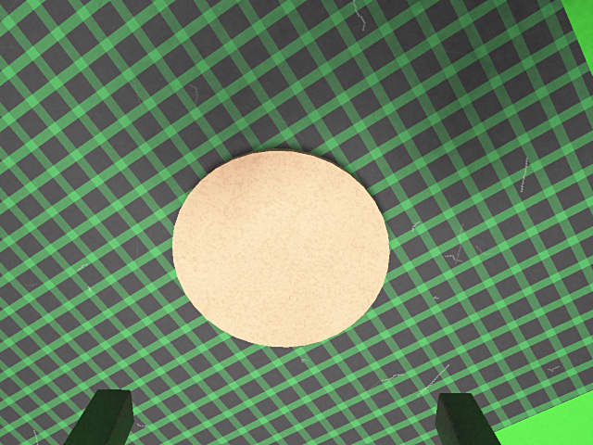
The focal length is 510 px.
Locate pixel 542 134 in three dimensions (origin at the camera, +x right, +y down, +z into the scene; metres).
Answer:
(0.097, -0.034, 0.201)

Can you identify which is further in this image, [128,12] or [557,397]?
[557,397]

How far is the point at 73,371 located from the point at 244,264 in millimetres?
107

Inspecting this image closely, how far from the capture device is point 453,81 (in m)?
0.194

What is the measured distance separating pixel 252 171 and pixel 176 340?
0.094 m

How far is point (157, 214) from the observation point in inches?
8.60

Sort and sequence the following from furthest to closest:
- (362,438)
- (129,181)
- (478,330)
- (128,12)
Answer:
(362,438) > (478,330) > (129,181) > (128,12)

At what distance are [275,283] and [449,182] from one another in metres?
0.085

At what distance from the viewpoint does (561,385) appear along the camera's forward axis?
0.246m

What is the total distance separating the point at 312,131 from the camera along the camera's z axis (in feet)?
0.666

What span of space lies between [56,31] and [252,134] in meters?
0.082

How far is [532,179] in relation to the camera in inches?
8.18

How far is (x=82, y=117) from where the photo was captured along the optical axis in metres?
0.203

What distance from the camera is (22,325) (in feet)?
0.794

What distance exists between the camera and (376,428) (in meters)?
0.260

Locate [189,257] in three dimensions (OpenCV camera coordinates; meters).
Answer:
(-0.046, 0.015, 0.221)

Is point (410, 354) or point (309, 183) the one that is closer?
point (309, 183)
